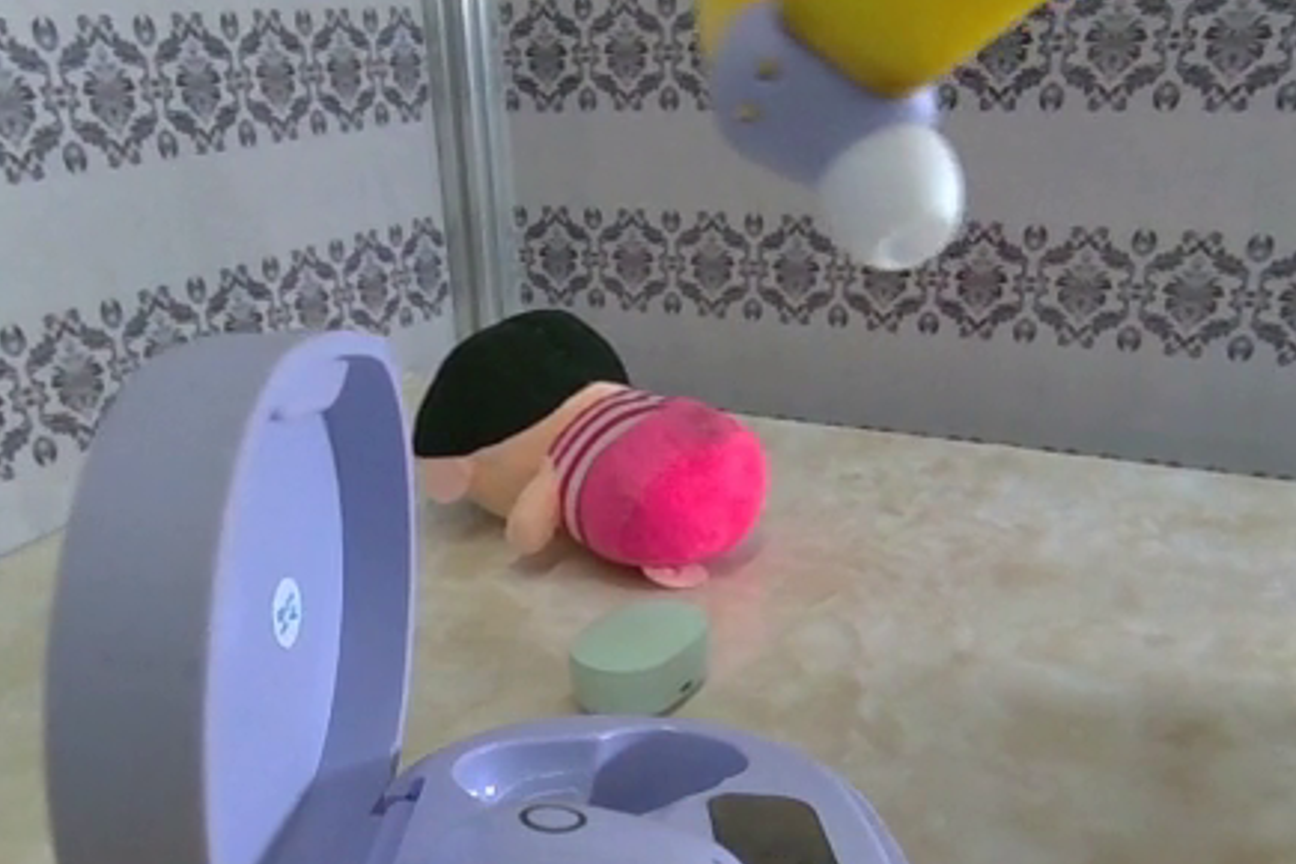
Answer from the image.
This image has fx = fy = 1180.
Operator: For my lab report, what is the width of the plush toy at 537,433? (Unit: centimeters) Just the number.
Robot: 8.9
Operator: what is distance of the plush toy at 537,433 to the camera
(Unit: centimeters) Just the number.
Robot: 53.3
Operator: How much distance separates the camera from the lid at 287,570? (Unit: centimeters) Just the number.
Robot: 9.6
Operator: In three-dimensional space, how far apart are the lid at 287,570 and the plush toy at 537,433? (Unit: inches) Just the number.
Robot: 17.5
